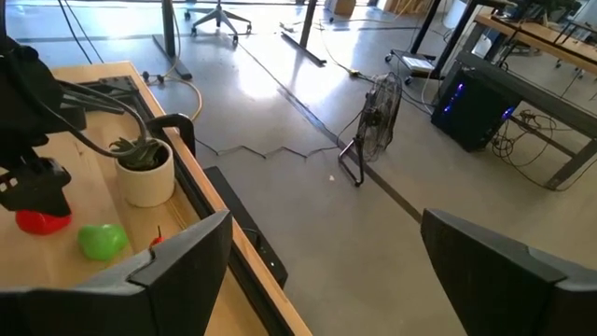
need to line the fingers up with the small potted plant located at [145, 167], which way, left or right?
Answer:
Left, I think.
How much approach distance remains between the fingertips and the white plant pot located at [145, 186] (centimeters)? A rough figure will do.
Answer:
About 29 cm along the axis.
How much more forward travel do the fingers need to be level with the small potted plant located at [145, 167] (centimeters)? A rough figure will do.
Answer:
30 cm or so.
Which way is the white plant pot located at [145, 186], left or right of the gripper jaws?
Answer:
Easy: left.
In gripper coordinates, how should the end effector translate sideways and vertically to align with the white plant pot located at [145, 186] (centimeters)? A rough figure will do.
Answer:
To center the white plant pot located at [145, 186] on the tool axis, the gripper moves 23 cm to the left and 12 cm down.
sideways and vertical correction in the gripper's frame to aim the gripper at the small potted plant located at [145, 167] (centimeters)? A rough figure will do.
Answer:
Go 23 cm to the left and 9 cm down.
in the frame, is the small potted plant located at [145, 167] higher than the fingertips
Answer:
Yes.
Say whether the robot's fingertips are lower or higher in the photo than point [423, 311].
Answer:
The robot's fingertips are higher in the photo.
